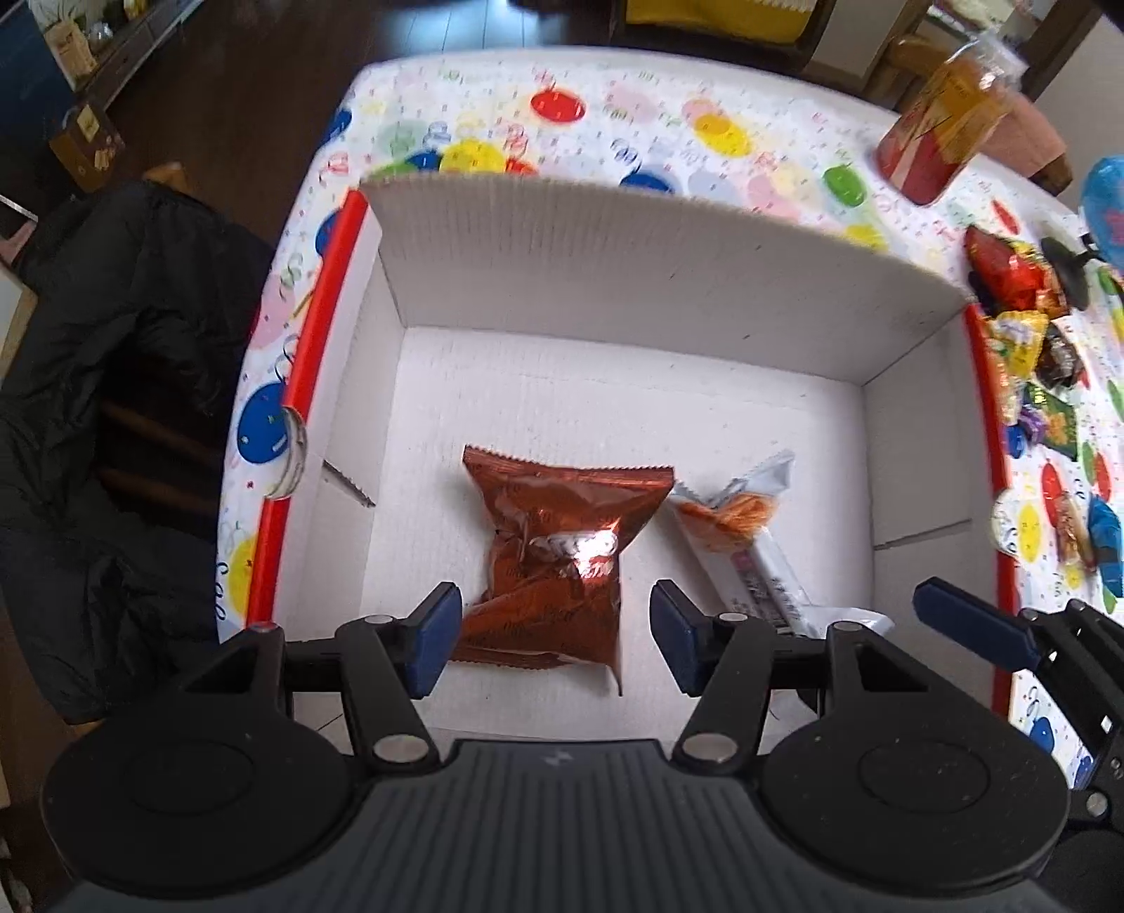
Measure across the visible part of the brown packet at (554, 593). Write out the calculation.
Real span ≈ 8.2 cm
Edges: (547, 668), (568, 468)
Span in the image = √((568 - 547)² + (668 - 468)²) = 201 px
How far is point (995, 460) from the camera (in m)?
0.168
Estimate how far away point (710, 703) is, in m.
0.071
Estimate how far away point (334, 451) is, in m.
0.181
